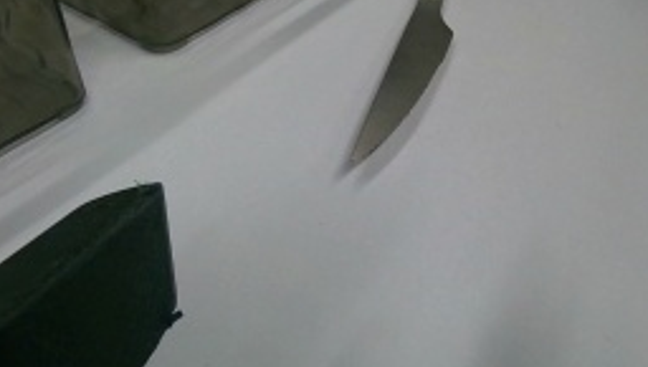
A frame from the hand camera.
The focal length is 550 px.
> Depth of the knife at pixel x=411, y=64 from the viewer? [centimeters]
22.2
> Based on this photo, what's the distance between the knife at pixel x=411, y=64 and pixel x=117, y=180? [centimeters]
11.8
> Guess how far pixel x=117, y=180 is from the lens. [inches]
7.2
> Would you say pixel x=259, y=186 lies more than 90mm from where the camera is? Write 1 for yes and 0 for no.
1
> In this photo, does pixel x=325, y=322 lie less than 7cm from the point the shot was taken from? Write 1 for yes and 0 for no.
0
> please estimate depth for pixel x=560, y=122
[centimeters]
21.1
